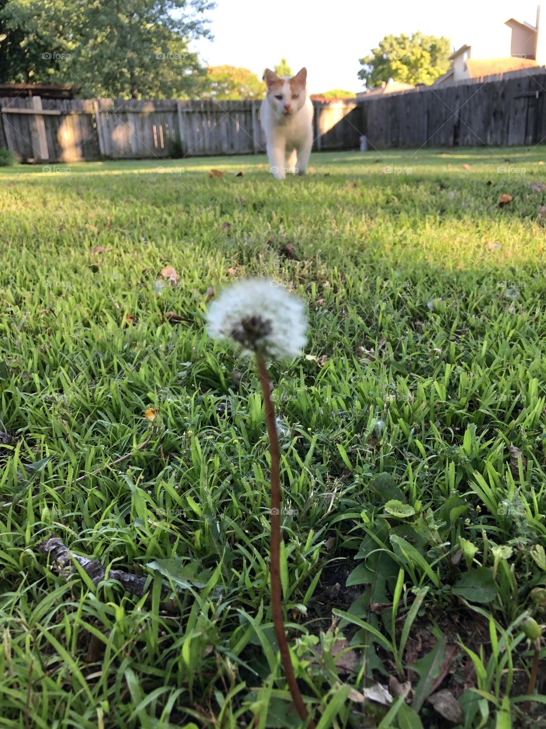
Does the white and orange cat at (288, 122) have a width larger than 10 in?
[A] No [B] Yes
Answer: A
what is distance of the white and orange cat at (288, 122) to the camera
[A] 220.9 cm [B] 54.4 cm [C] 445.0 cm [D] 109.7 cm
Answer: A
